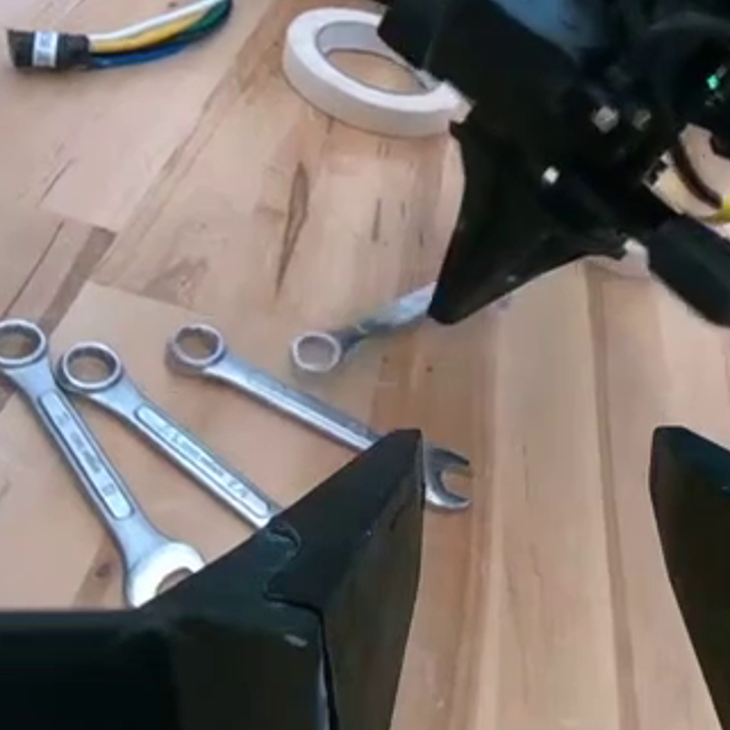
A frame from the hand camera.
How far in the gripper's pointing direction does the shorter wrench near (108, 387) lie beyond the fingertips (inches)? Leave out the unit. -> 5.4
Is the target, the shorter wrench near (108, 387), left or right of where the fingers are? -> left
